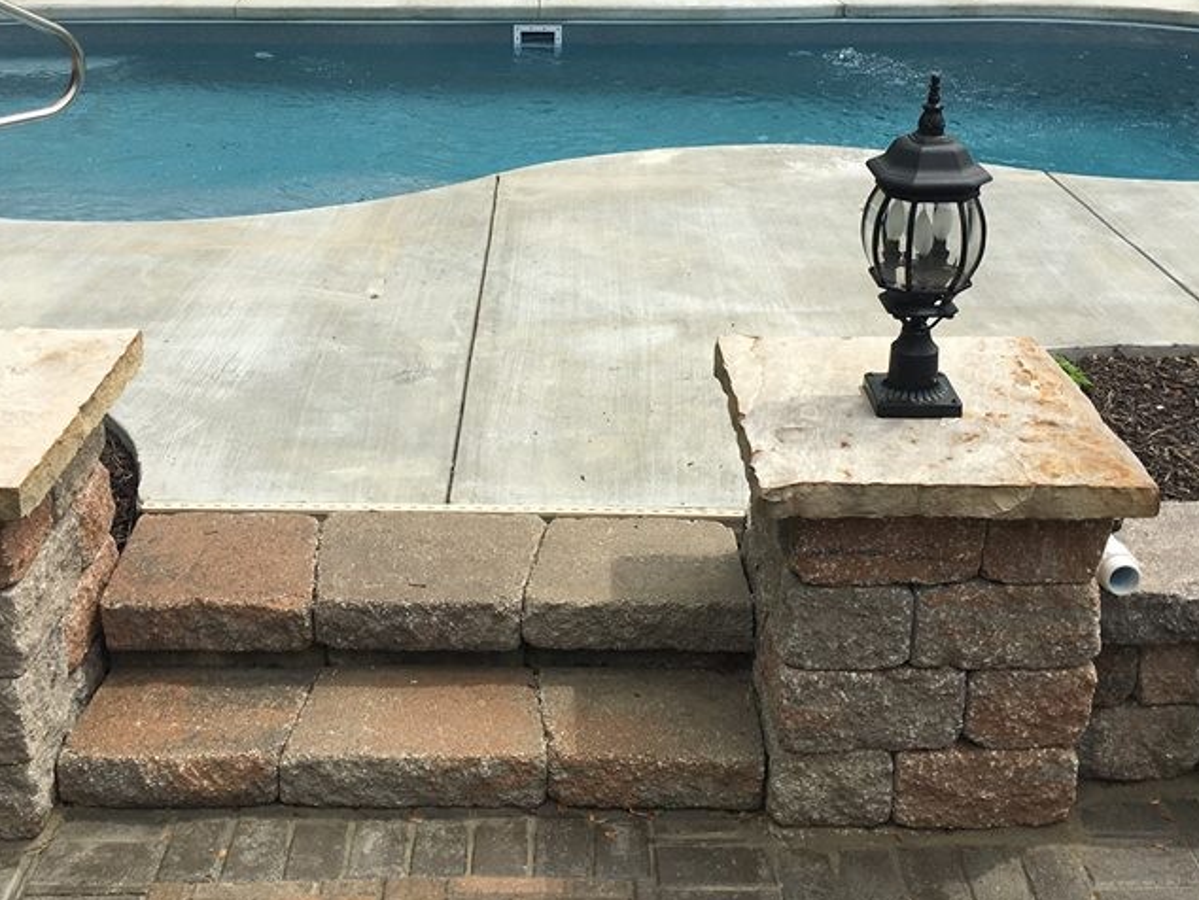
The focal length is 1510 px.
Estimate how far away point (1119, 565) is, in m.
2.869
